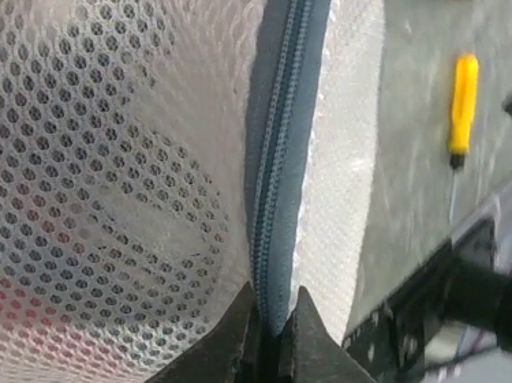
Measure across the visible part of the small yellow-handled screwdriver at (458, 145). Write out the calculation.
True size ≈ 15.7 cm
Endpoints: (450, 221), (469, 53)
Size in pixels = √((469 - 450)² + (221 - 53)²) = 169 px
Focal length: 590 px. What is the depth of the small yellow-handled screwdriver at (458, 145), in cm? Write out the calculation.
Distance = focal length × true size / size in pixels = 590 × 15.7 / 169 = 54.8 cm
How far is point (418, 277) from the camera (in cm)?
53.8
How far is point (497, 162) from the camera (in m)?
0.64
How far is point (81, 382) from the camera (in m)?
0.15
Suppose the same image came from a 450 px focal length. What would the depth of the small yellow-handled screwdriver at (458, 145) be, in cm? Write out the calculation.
Distance = focal length × true size / size in pixels = 450 × 15.7 / 169 = 41.8 cm
